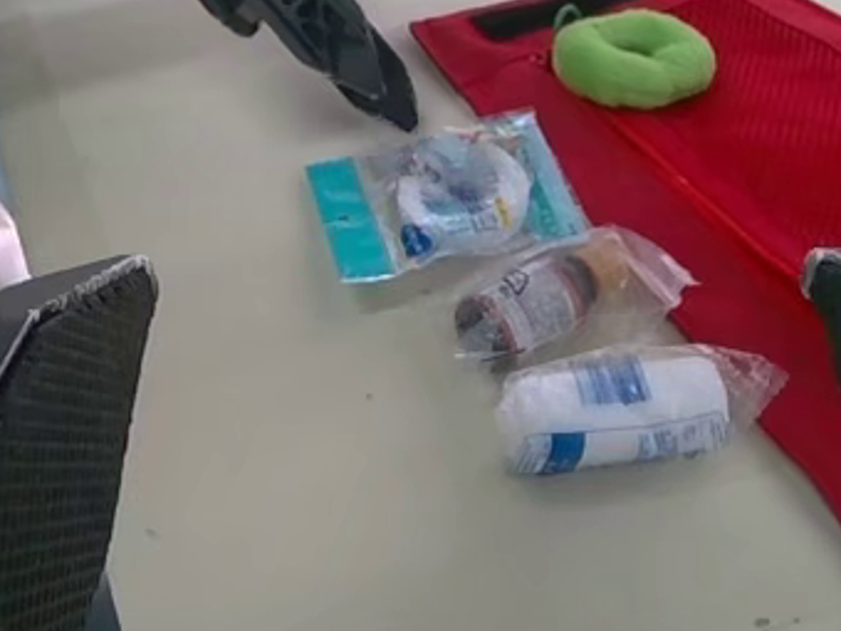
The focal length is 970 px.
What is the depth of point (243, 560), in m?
0.28
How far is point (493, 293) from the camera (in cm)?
32.1
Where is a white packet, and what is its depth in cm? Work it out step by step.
Pixel: (612, 407)
Edge pixels: (498, 420), (783, 385)
Size in the image = sqrt((783 - 498)^2 + (420 - 385)^2) = 287 px
True size: about 9.1 cm
Distance from the camera = focal length * true size / size in the image = 970 * 9.1 / 287 = 30.8 cm
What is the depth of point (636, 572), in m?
0.27
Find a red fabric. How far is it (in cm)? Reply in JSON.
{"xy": [819, 142], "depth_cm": 37.5}
